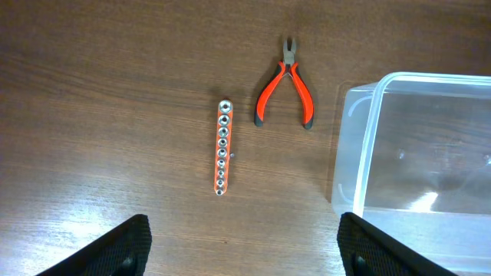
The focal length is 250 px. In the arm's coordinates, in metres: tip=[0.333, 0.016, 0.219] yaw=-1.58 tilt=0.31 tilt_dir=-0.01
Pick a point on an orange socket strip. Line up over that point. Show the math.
Orange socket strip: at (225, 108)
Spot straight below the gripper: (245, 139)
Gap right in the picture ≈ -0.024 m
Gap up in the picture ≈ 0.040 m
Picture right, in the arm's axes = (cos(yaw), sin(yaw)) = (cos(-1.58), sin(-1.58)) = (-0.009, -1.000)
Picture up, in the arm's axes = (-sin(yaw), cos(yaw)) = (1.000, -0.009)
Move = gap right * picture right + gap up * picture up = -0.024 * (-0.009, -1.000) + 0.040 * (1.000, -0.009) = (0.040, 0.024) m
New position = tip + move = (0.333, 0.016) + (0.040, 0.024) = (0.373, 0.040) m
Distance to move = sqrt(0.040^2 + 0.024^2) = 0.047 m
Lined up before the move (within 0.02 m)? 0.047 >= 0.02, so no
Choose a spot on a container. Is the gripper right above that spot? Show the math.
Container: at (413, 172)
Spot straight below the gripper: (245, 139)
Gap right in the picture ≈ 0.226 m
Gap up in the picture ≈ -0.042 m
Picture right, in the arm's axes = (cos(yaw), sin(yaw)) = (cos(-1.58), sin(-1.58)) = (-0.009, -1.000)
Picture up, in the arm's axes = (-sin(yaw), cos(yaw)) = (1.000, -0.009)
Move = gap right * picture right + gap up * picture up = 0.226 * (-0.009, -1.000) + (-0.042) * (1.000, -0.009) = (-0.044, -0.226) m
New position = tip + move = (0.333, 0.016) + (-0.044, -0.226) = (0.289, -0.210) m
Distance to move = sqrt((-0.044)^2 + (-0.226)^2) = 0.230 m
Lined up (within 0.02 m)? 0.230 >= 0.02, so no
